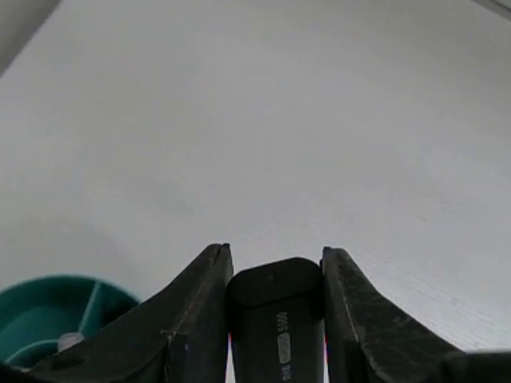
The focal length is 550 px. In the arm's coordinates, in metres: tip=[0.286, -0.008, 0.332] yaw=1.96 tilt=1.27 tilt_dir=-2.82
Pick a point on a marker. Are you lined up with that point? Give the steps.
Marker: at (276, 296)
Going straight down, the gripper lands at: (279, 258)
Offset right in the picture: about -0.003 m
Offset up in the picture: about -0.013 m
Picture right, in the arm's axes = (cos(yaw), sin(yaw)) = (cos(1.96), sin(1.96)) = (-0.379, 0.925)
Picture up, in the arm's axes = (-sin(yaw), cos(yaw)) = (-0.925, -0.379)
Move = offset right * picture right + offset up * picture up = -0.003 * (-0.379, 0.925) + (-0.013) * (-0.925, -0.379) = (0.013, 0.002) m
Goal = tip + move = (0.286, -0.008) + (0.013, 0.002) = (0.299, -0.006) m
Length of the move = sqrt(0.013^2 + 0.002^2) = 0.013 m
Lined up (within 0.02 m)? 0.013 < 0.02, so yes
